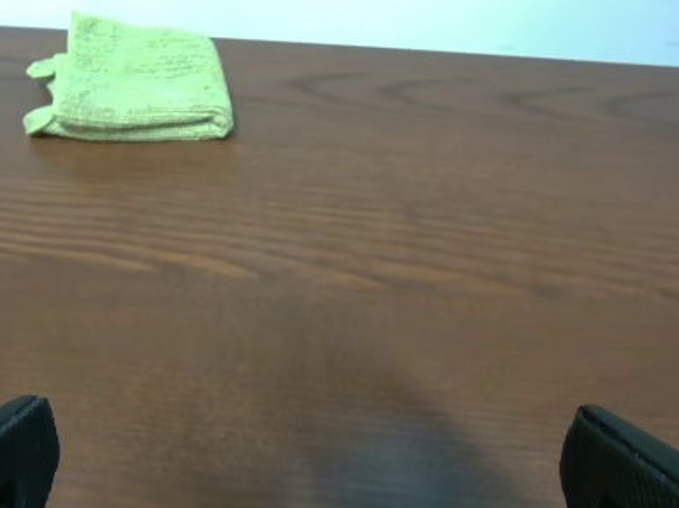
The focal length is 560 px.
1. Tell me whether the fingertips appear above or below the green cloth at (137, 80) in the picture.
The fingertips appear below the green cloth at (137, 80) in the picture.
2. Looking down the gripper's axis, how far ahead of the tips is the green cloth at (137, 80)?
Roughly 373 mm.
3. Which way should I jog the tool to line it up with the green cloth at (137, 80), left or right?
Left, I think.
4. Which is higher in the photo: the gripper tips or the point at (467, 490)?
The gripper tips are higher in the photo.
